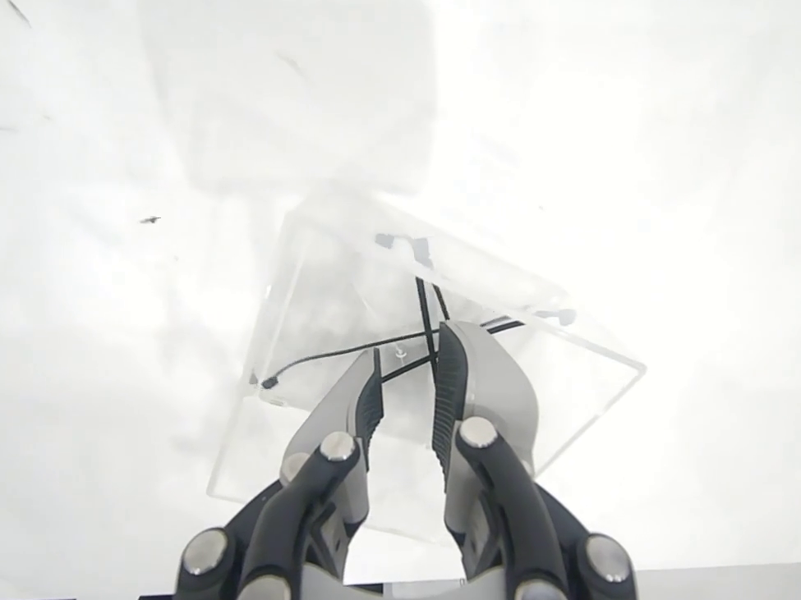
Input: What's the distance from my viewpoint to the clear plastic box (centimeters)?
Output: 11.8 centimetres
